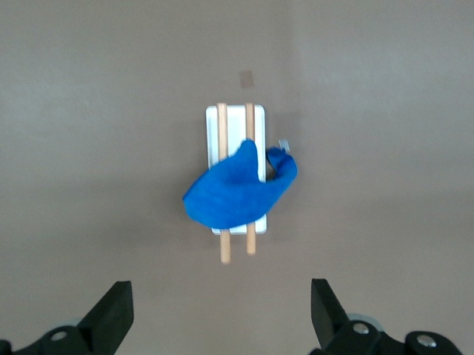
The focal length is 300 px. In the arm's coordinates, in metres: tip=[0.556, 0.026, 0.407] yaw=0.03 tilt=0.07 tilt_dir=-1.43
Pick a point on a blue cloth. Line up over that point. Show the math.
Blue cloth: at (228, 197)
Spot straight below the gripper: (233, 186)
Error right in the image ≈ -0.006 m
Error up in the image ≈ -0.015 m
Image right, in the arm's axes = (cos(yaw), sin(yaw)) = (cos(0.03), sin(0.03)) = (1.000, 0.030)
Image up, in the arm's axes = (-sin(yaw), cos(yaw)) = (-0.030, 1.000)
Move = error right × image right + error up × image up = -0.006 × (1.000, 0.030) + (-0.015) × (-0.030, 1.000) = (-0.006, -0.015) m
New position = tip + move = (0.556, 0.026) + (-0.006, -0.015) = (0.550, 0.011) m
Distance to move = √((-0.006)² + (-0.015)²) = 0.016 m
Lined up before the move (within 0.02 m)? 0.016 < 0.02, so yes
